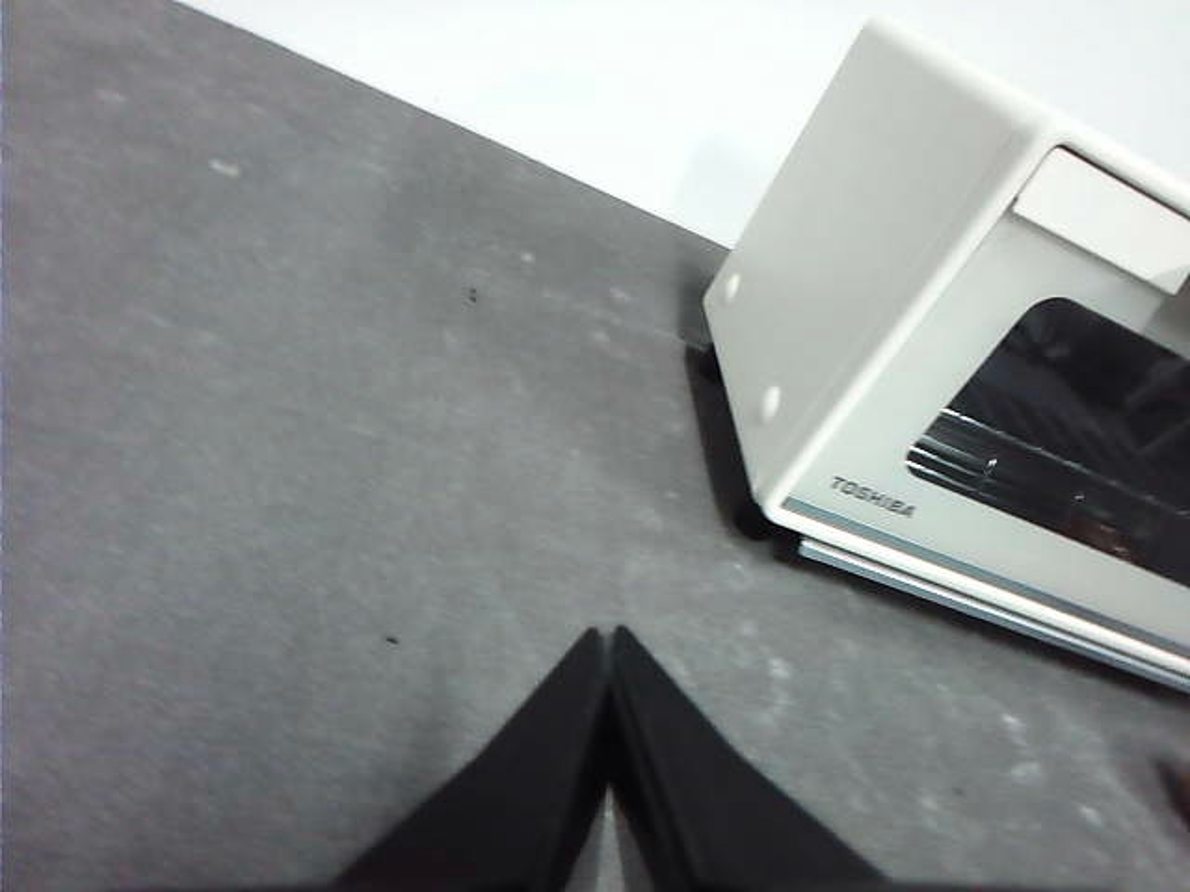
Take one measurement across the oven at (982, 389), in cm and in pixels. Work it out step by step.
True size ≈ 20.0 cm
Edge pixels: (911, 593), (1074, 132)
Size in the image = √((1074 - 911)² + (593 - 132)²) = 489 px
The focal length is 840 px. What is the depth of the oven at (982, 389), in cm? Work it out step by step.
Depth = focal length × true size / size in the image = 840 × 20.0 / 489 = 34.4 cm
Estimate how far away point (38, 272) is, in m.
0.318
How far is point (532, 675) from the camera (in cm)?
27.3
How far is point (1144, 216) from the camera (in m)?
0.283
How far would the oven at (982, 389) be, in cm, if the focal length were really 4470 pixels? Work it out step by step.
Depth = focal length × true size / size in the image = 4470 × 20.0 / 489 = 182.8 cm
